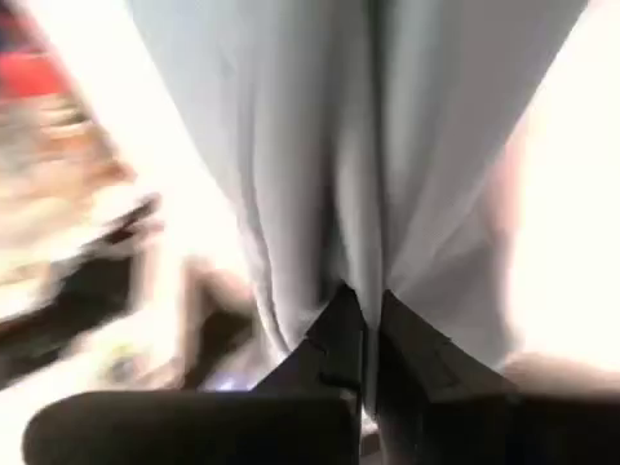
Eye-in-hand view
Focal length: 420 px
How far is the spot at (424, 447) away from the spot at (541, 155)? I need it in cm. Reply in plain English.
The spot at (424, 447) and the spot at (541, 155) sit about 13.0 cm from each other.
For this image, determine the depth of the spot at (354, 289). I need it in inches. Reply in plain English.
Along the camera's viewing axis, the spot at (354, 289) is 3.9 in out.
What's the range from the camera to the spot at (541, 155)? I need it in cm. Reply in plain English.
The distance from the camera to the spot at (541, 155) is 15.2 cm.
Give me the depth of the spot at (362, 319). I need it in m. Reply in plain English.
Seen from the camera, the spot at (362, 319) lies at a depth of 0.084 m.
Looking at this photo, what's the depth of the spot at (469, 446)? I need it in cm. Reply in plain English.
Seen from the camera, the spot at (469, 446) lies at a depth of 4.6 cm.
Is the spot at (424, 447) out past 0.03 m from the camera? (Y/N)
Y
